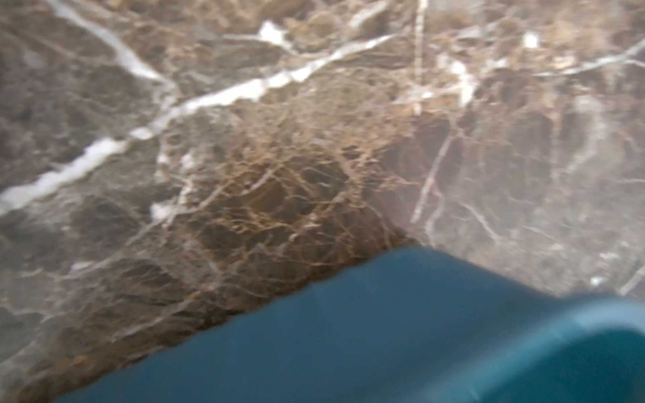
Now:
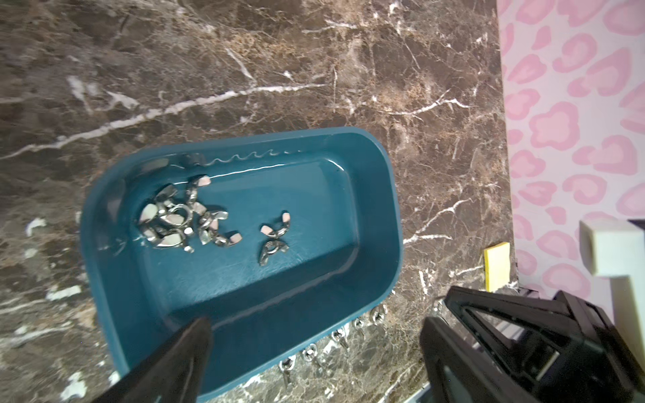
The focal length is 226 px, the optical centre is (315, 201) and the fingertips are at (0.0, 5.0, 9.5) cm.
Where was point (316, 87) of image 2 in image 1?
[366, 52]
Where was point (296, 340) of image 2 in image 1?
out of view
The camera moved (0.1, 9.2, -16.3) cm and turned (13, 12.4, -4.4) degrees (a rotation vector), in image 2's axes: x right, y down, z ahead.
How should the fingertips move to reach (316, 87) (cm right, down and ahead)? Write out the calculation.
Same point in image 1: (366, 52)
Lens distortion: small, but non-square pixels can throw off triangulation
Depth ≈ 26.6 cm
Right of the camera ≈ 0.2 cm
Down from the camera ≈ -12.5 cm
From the fingertips = (right, down, depth) - fingertips = (0.2, -12.5, 26.6) - (0.0, 5.0, 9.5) = (0.2, -17.5, 17.1) cm
Would closing now pinch that exact spot? no
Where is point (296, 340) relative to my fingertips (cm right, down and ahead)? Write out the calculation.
Same point in image 1: out of view, so can't triangulate
Depth ≈ 19.8 cm
Right of the camera ≈ -1.6 cm
Down from the camera ≈ 11.5 cm
From the fingertips = (right, down, depth) - fingertips = (-1.6, 11.5, 19.8) - (0.0, 5.0, 9.5) = (-1.6, 6.5, 10.3) cm
Would closing now pinch that exact spot? no
